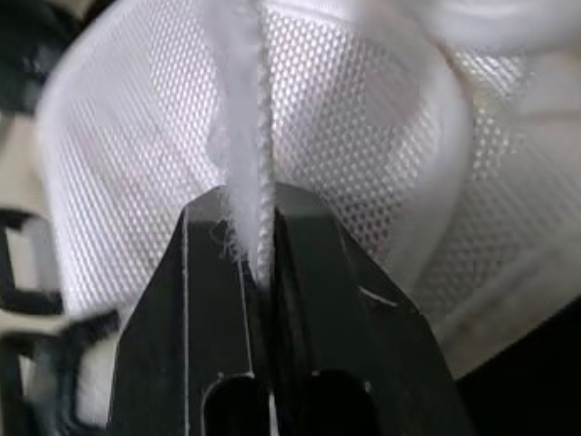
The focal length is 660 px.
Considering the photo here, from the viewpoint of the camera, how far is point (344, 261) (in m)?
0.072

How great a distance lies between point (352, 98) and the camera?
0.338 feet

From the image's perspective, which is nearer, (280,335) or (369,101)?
(280,335)

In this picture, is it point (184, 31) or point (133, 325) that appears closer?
point (133, 325)

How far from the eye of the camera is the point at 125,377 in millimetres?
62

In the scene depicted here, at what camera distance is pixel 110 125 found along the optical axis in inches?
5.10

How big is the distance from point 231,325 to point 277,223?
0.017 meters

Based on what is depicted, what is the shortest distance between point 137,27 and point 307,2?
40mm

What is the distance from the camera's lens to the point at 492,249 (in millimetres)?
93

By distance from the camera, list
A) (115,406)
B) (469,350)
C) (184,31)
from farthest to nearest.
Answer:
1. (184,31)
2. (469,350)
3. (115,406)

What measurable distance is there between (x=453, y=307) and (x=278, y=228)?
0.029 metres

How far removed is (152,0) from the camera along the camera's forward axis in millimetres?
129

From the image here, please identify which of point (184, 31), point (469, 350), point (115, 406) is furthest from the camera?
point (184, 31)

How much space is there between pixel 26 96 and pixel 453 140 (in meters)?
0.122

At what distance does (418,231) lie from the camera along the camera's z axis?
0.317 ft

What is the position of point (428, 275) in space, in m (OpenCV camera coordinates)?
(0.019, 0.008, 0.096)

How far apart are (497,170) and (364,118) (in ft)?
0.067

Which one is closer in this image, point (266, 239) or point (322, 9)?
point (266, 239)

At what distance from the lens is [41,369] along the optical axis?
103mm

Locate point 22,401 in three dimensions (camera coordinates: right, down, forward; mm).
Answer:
(-42, 29, 102)

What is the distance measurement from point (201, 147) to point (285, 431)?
6.4 cm

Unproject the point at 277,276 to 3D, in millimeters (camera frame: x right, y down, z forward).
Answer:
(-2, 6, 73)

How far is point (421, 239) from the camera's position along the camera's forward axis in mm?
97
